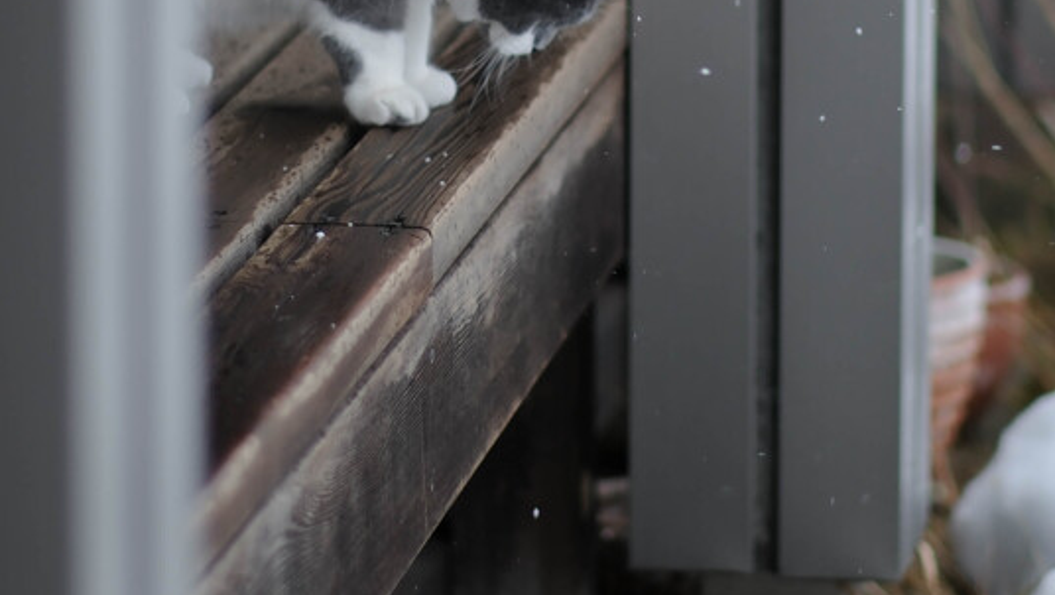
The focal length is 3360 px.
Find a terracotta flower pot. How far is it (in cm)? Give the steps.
Location: (953, 339)
Edges: (939, 475), (961, 243)
Apparent size = sqrt((961 - 939)^2 + (475 - 243)^2) = 233 px
True size ≈ 22.2 cm
Distance from the camera = focal length * true size / apparent size = 3360 * 22.2 / 233 = 320.1 cm
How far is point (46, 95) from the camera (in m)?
1.54
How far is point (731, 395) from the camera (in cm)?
278.5
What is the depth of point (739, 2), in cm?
273.0
